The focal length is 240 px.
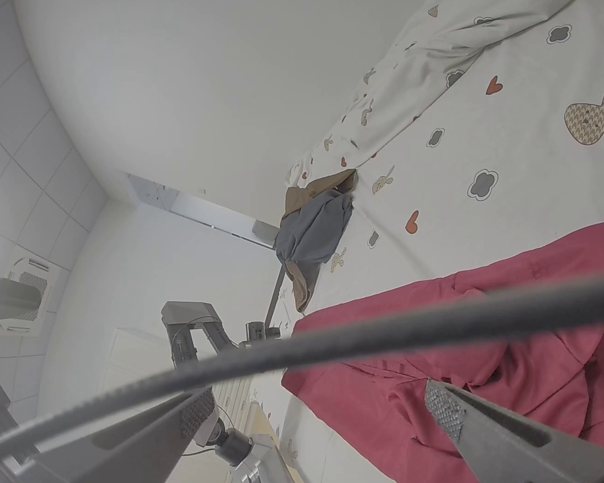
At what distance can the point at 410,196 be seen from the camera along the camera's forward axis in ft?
1.404

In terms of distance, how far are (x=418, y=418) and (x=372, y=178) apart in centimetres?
58.9

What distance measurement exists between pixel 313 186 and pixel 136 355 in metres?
2.574

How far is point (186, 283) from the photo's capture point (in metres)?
2.915

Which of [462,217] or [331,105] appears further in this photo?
[331,105]

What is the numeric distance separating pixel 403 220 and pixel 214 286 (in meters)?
2.998

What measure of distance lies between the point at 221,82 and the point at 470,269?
4.942 feet

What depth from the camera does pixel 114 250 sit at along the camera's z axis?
9.053 feet

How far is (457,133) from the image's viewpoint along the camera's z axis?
13.61 inches

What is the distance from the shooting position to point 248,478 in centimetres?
38.6

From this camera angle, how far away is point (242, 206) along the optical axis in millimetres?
2371

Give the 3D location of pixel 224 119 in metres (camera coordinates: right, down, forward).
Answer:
(-0.501, -0.797, 1.467)

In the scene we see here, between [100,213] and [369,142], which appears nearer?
[369,142]

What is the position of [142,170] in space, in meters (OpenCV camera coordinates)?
(-1.672, -0.777, 2.260)

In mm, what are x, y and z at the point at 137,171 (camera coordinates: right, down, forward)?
(-1768, -789, 2299)

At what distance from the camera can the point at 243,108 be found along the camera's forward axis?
4.434 ft

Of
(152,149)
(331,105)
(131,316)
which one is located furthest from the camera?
(131,316)

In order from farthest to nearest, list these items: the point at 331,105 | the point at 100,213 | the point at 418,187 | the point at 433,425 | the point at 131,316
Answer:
the point at 100,213, the point at 131,316, the point at 331,105, the point at 418,187, the point at 433,425

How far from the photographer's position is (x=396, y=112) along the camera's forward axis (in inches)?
22.20

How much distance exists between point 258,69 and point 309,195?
33.46 inches

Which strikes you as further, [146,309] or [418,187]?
[146,309]

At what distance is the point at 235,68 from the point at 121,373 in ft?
9.262

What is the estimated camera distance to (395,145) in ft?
1.913
